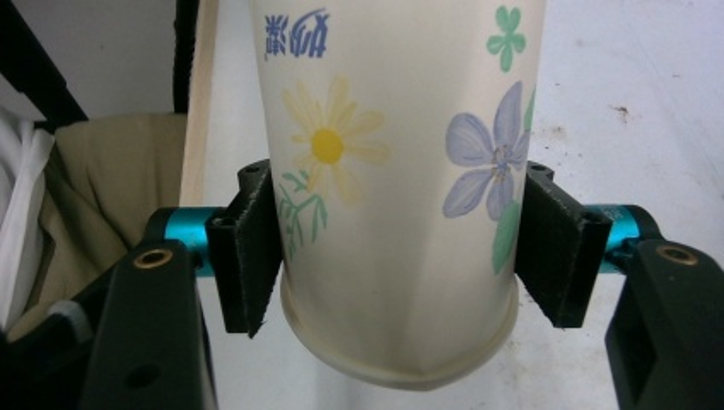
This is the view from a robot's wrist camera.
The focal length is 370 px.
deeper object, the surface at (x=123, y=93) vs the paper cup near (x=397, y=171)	surface at (x=123, y=93)
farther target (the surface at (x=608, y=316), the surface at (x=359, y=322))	surface at (x=608, y=316)
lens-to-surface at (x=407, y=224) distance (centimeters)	7
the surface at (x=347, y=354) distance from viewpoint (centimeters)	9
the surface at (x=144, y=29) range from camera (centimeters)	116
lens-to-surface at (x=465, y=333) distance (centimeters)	9
